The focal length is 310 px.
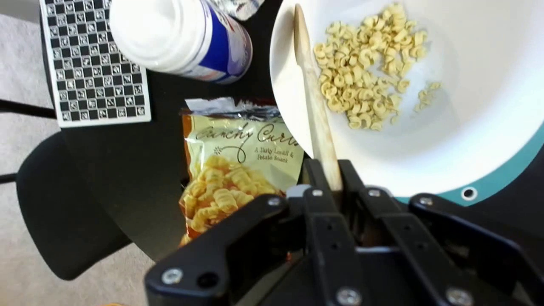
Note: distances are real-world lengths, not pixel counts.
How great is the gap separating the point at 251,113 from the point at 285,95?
0.16 m

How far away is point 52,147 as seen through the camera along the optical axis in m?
1.03

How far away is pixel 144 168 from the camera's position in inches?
24.22

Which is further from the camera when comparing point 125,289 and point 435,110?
point 125,289

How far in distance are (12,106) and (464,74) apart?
3.497ft

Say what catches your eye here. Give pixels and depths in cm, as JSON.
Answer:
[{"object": "snack bag", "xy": [246, 149], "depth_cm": 48.7}, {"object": "white tub", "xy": [165, 38], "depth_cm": 33.9}, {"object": "black-and-white checkered board", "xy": [97, 63], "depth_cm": 59.1}]

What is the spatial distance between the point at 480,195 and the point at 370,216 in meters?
0.32

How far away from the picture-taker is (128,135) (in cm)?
61.3

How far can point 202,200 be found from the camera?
0.50m

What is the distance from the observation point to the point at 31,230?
1.09 m

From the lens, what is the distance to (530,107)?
1.080 feet

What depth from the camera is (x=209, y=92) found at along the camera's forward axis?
562mm

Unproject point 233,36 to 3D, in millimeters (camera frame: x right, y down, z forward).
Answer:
(-58, -166, 442)

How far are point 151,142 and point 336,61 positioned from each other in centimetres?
37.7

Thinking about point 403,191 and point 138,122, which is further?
point 138,122

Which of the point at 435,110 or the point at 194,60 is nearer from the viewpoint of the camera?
the point at 194,60

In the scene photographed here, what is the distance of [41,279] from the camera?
1.78 meters

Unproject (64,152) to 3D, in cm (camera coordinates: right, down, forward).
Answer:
(-68.2, -0.4, 101.7)
